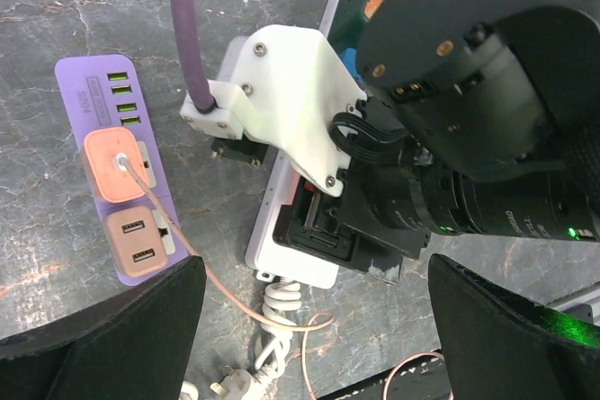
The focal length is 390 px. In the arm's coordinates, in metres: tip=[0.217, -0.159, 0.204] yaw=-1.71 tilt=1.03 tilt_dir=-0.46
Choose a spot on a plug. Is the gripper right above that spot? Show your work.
Plug: at (132, 231)
Where the gripper would land: (206, 254)
Gap right in the image ≈ -0.059 m
Gap up in the image ≈ 0.016 m
Image right, in the arm's axes = (cos(yaw), sin(yaw)) = (cos(-1.71), sin(-1.71)) = (-0.139, -0.990)
Image up, in the arm's axes = (-sin(yaw), cos(yaw)) = (0.990, -0.139)
Move = gap right · image right + gap up · image up = -0.059 · (-0.139, -0.990) + 0.016 · (0.990, -0.139) = (0.024, 0.056) m
New position = tip + move = (0.217, -0.159) + (0.024, 0.056) = (0.241, -0.103) m
Distance to move = √(0.024² + 0.056²) = 0.061 m
Lined up (within 0.02 m)? 0.061 ≥ 0.02, so no
